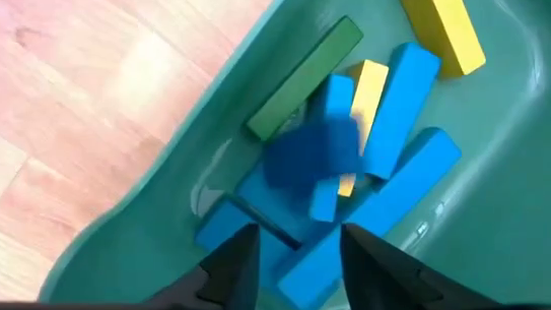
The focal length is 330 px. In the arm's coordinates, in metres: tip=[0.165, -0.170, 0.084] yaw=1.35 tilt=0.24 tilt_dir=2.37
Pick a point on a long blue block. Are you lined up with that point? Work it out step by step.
Long blue block: pixel (414, 64)
Where the gripper would land: (270, 188)
Gap right in the picture: about 0.080 m
Gap up in the picture: about 0.070 m
Picture right, in the arm's axes = (cos(yaw), sin(yaw)) = (cos(1.35), sin(1.35)) = (0.219, 0.976)
Picture up, in the arm's axes = (-sin(yaw), cos(yaw)) = (-0.976, 0.219)
Move = gap right * picture right + gap up * picture up = 0.080 * (0.219, 0.976) + 0.070 * (-0.976, 0.219) = (-0.051, 0.093) m
Target = tip + move = (0.165, -0.170) + (-0.051, 0.093) = (0.114, -0.077) m
Distance to move = sqrt((-0.051)^2 + 0.093^2) = 0.106 m
Lined up (within 0.02 m)? 0.106 >= 0.02, so no
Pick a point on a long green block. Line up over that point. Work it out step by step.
Long green block: pixel (344, 35)
Where the gripper would land: (270, 188)
Gap right in the picture: about 0.037 m
Gap up in the picture: about 0.082 m
Picture right, in the arm's axes = (cos(yaw), sin(yaw)) = (cos(1.35), sin(1.35)) = (0.219, 0.976)
Picture up, in the arm's axes = (-sin(yaw), cos(yaw)) = (-0.976, 0.219)
Move = gap right * picture right + gap up * picture up = 0.037 * (0.219, 0.976) + 0.082 * (-0.976, 0.219) = (-0.072, 0.054) m
Target = tip + move = (0.165, -0.170) + (-0.072, 0.054) = (0.093, -0.116) m
Distance to move = sqrt((-0.072)^2 + 0.054^2) = 0.090 m
Lined up already (within 0.02 m)? 0.090 >= 0.02, so no
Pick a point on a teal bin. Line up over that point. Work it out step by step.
Teal bin: pixel (495, 229)
Where the gripper would land: (270, 188)
Gap right in the picture: about 0.131 m
Gap up in the picture: about -0.024 m
Picture right, in the arm's axes = (cos(yaw), sin(yaw)) = (cos(1.35), sin(1.35)) = (0.219, 0.976)
Picture up, in the arm's axes = (-sin(yaw), cos(yaw)) = (-0.976, 0.219)
Move = gap right * picture right + gap up * picture up = 0.131 * (0.219, 0.976) + (-0.024) * (-0.976, 0.219) = (0.052, 0.123) m
Target = tip + move = (0.165, -0.170) + (0.052, 0.123) = (0.217, -0.047) m
Distance to move = sqrt(0.052^2 + 0.123^2) = 0.134 m
Lined up already (within 0.02 m)? 0.134 >= 0.02, so no
